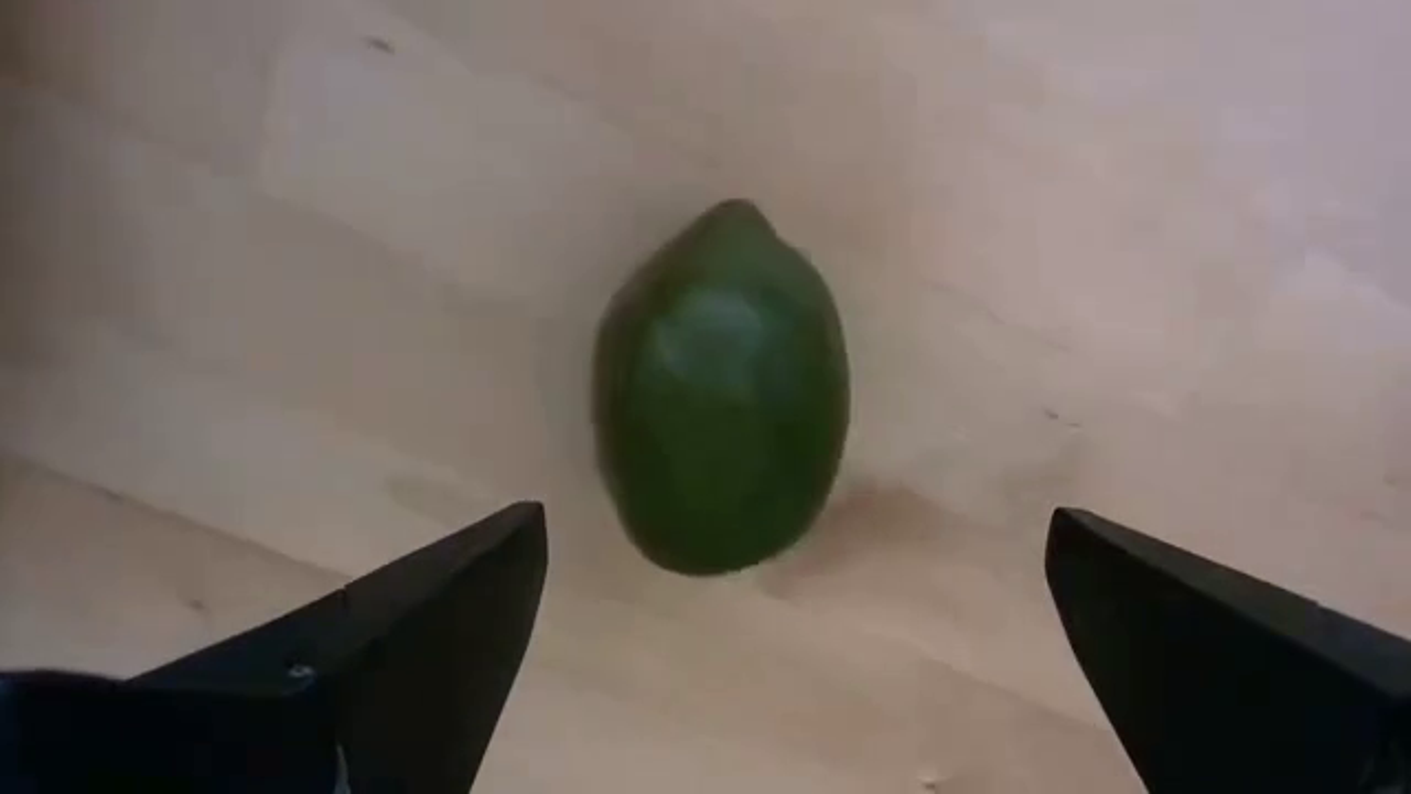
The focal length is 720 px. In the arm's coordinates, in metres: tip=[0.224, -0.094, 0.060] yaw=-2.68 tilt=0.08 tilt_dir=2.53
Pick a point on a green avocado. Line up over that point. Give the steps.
Green avocado: at (726, 391)
Where the gripper would land: (762, 452)
Gap right in the picture ≈ -0.006 m
Gap up in the picture ≈ 0.012 m
Picture right, in the arm's axes = (cos(yaw), sin(yaw)) = (cos(-2.68), sin(-2.68)) = (-0.895, -0.445)
Picture up, in the arm's axes = (-sin(yaw), cos(yaw)) = (0.445, -0.895)
Move = gap right * picture right + gap up * picture up = -0.006 * (-0.895, -0.445) + 0.012 * (0.445, -0.895) = (0.011, -0.008) m
New position = tip + move = (0.224, -0.094) + (0.011, -0.008) = (0.235, -0.102) m
Distance to move = sqrt(0.011^2 + (-0.008)^2) = 0.014 m
Lined up to begin with (within 0.02 m)? 0.014 < 0.02, so yes
